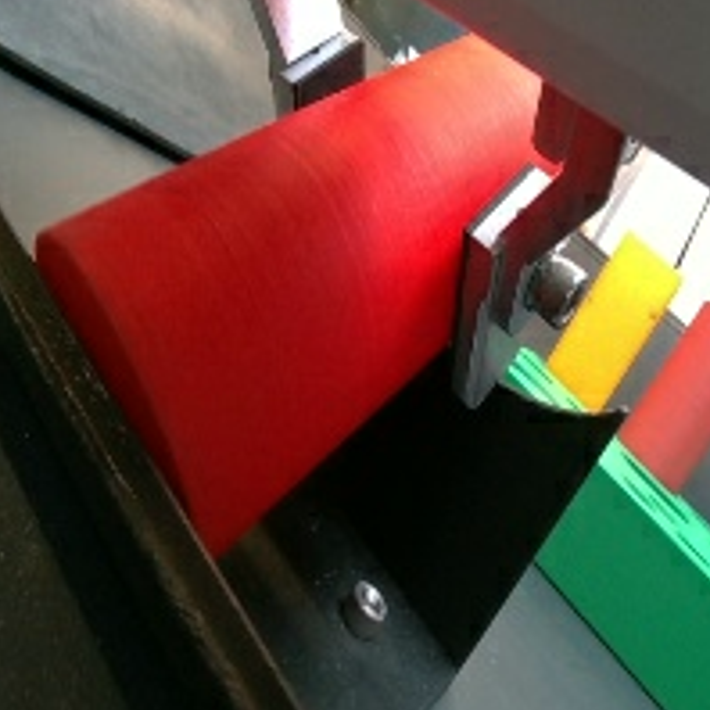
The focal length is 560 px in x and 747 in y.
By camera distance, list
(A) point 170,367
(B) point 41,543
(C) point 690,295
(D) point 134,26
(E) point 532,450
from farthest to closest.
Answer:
1. (C) point 690,295
2. (D) point 134,26
3. (E) point 532,450
4. (B) point 41,543
5. (A) point 170,367

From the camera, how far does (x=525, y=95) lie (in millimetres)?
126

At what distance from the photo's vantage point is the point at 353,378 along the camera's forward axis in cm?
10.1

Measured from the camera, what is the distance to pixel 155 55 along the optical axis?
0.353m

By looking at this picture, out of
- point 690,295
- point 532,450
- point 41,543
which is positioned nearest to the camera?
point 41,543

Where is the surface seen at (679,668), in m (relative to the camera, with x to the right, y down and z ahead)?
(0.147, 0.107, 0.241)

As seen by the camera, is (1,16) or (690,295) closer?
(1,16)

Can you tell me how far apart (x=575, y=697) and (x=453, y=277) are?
0.495ft

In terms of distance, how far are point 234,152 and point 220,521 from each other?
49 mm

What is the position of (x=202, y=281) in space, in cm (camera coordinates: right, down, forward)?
(-2.3, -0.8, 8.8)

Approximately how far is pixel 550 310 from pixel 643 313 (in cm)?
35.5

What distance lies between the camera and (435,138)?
4.39 inches

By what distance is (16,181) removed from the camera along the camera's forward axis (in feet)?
0.663

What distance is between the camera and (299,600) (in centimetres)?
12.8

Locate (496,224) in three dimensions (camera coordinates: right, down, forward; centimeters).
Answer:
(2.5, -1.7, 9.9)

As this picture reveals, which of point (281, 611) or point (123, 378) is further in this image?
point (281, 611)

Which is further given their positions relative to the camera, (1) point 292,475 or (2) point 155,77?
(2) point 155,77

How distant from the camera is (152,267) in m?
0.089

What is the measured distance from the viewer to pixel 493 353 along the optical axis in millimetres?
118

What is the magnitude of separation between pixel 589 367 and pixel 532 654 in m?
0.264

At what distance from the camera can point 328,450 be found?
106 millimetres

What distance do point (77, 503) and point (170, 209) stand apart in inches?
2.10

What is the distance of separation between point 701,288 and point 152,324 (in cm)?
66.6
